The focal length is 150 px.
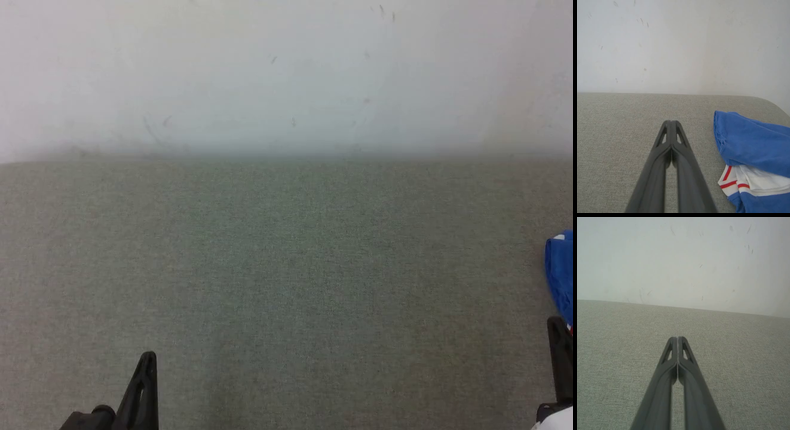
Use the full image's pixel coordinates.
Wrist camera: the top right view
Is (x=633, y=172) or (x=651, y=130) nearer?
(x=633, y=172)

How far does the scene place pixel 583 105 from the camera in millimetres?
375

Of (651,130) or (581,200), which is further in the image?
(651,130)

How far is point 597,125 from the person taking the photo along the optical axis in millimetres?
295

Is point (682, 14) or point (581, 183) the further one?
point (682, 14)

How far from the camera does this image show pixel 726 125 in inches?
11.04

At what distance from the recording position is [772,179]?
0.20 metres

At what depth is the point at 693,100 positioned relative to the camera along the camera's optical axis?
42.8 cm

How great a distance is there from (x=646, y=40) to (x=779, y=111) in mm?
469

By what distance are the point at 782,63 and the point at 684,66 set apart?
34.4 centimetres

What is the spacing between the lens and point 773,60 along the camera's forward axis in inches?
21.21

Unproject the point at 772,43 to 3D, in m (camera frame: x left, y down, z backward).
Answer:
(-0.292, -0.208, -0.513)

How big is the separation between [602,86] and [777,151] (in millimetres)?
642

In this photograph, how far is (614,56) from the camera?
54.3cm

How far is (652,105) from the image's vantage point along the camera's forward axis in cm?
38.8

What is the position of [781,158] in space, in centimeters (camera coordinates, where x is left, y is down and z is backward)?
(-14.0, 7.5, -21.0)

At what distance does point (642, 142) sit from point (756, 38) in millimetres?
491
